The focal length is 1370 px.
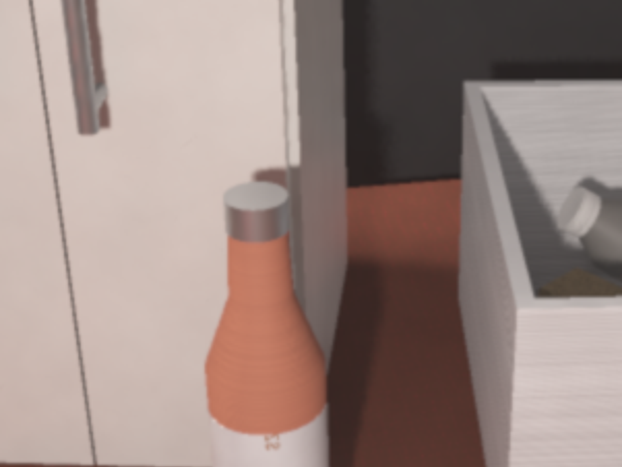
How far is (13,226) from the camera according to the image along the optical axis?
0.77m

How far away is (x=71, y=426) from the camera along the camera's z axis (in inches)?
32.78

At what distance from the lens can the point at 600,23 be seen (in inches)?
48.29

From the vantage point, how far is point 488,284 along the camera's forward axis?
798mm

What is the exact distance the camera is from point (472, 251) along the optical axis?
35.35 inches

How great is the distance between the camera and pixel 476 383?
34.89 inches

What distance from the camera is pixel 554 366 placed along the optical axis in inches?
26.88

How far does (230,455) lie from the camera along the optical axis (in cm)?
68.9
